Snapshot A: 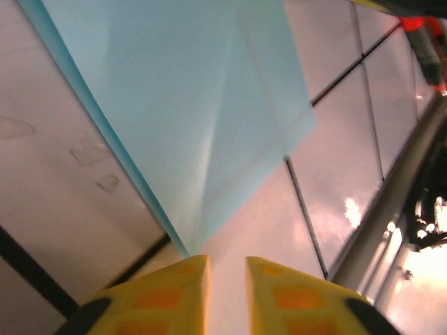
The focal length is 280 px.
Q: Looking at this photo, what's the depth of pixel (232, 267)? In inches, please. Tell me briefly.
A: The distance from the camera to pixel (232, 267) is 4.4 inches.
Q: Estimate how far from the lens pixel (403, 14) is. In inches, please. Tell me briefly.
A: Pixel (403, 14) lies at roughly 3.3 inches from the camera.
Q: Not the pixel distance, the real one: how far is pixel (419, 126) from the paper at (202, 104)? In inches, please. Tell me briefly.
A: From pixel (419, 126) to the paper at (202, 104) it is 10.9 inches.
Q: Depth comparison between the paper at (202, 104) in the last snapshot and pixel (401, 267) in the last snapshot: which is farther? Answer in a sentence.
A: From the camera's viewpoint, the farther of the paper at (202, 104) in the last snapshot and pixel (401, 267) in the last snapshot is pixel (401, 267) in the last snapshot.
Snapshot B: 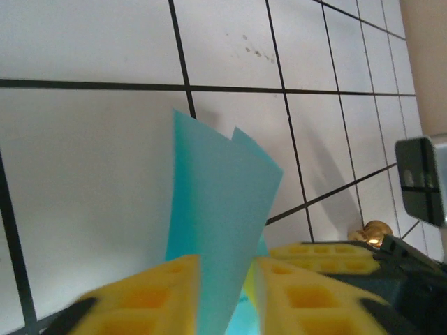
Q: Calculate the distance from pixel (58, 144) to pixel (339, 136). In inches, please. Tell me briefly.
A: The Euclidean distance from pixel (58, 144) to pixel (339, 136) measures 10.3 inches.
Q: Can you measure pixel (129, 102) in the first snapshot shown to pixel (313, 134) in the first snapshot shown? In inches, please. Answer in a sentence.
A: The actual distance between pixel (129, 102) in the first snapshot shown and pixel (313, 134) in the first snapshot shown is close to 4.0 inches.
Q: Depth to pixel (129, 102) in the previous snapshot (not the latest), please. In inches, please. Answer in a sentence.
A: Pixel (129, 102) in the previous snapshot (not the latest) appears at a camera distance of 3.1 inches.
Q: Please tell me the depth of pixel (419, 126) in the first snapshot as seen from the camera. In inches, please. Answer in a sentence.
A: Along the camera's viewing axis, pixel (419, 126) in the first snapshot is 11.0 inches out.
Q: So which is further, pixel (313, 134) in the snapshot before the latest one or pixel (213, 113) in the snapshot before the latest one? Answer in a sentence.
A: Between pixel (313, 134) in the snapshot before the latest one and pixel (213, 113) in the snapshot before the latest one, the object deeper in the scene is pixel (313, 134) in the snapshot before the latest one.
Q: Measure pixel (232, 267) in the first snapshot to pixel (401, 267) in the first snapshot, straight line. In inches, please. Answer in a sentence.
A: Pixel (401, 267) in the first snapshot lies at a distance from pixel (232, 267) in the first snapshot of about 9.8 inches.
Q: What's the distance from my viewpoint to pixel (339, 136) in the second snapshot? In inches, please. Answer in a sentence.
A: Relative to the camera, pixel (339, 136) in the second snapshot sits at a depth of 11.5 inches.
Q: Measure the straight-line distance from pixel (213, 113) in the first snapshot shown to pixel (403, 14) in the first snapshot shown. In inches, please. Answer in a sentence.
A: The vector from pixel (213, 113) in the first snapshot shown to pixel (403, 14) in the first snapshot shown has a length of 2.6 inches.
